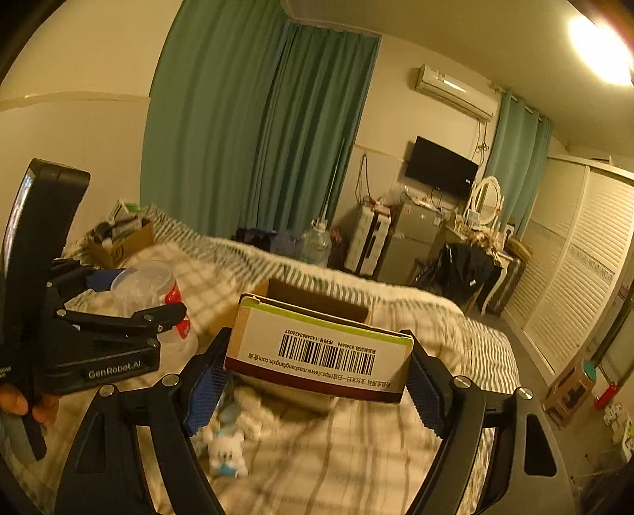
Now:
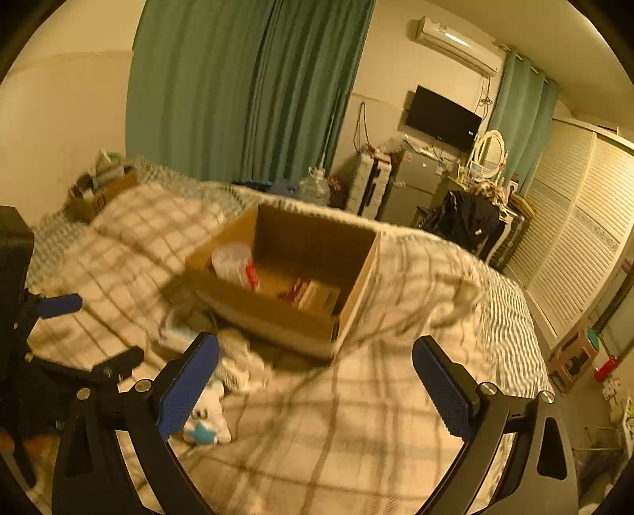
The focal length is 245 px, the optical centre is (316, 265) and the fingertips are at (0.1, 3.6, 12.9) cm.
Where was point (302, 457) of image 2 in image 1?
[303, 485]
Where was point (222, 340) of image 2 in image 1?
[239, 397]
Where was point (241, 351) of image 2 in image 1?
[255, 407]
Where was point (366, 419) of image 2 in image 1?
[352, 459]
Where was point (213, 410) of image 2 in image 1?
[235, 453]
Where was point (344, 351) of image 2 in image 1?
[339, 407]
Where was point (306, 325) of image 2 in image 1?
[309, 387]
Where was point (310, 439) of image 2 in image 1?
[309, 473]
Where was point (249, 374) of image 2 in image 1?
[261, 425]
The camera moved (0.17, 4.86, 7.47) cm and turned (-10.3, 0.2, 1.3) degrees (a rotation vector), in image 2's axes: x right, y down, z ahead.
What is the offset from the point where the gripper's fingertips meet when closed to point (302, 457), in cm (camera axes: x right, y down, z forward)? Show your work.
Same point in image 1: (303, 485)
Lens distortion: too large to triangulate
Estimated depth ~ 15.1 cm
Right of the camera ~ -1.2 cm
Down from the camera ~ 15.4 cm
Offset = (right, down, depth) - fingertips = (-1.2, 15.4, 15.1) - (0.1, 3.6, 12.9) = (-1.3, 11.8, 2.2) cm
Between the fingers? no
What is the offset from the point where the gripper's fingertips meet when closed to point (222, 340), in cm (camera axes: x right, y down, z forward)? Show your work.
Same point in image 1: (239, 397)
Lens distortion: too large to triangulate
Estimated depth ~ 28.0 cm
Right of the camera ~ -11.8 cm
Down from the camera ~ 9.4 cm
Offset = (right, down, depth) - fingertips = (-11.8, 9.4, 28.0) - (0.1, 3.6, 12.9) = (-11.9, 5.8, 15.1) cm
Between the fingers? no
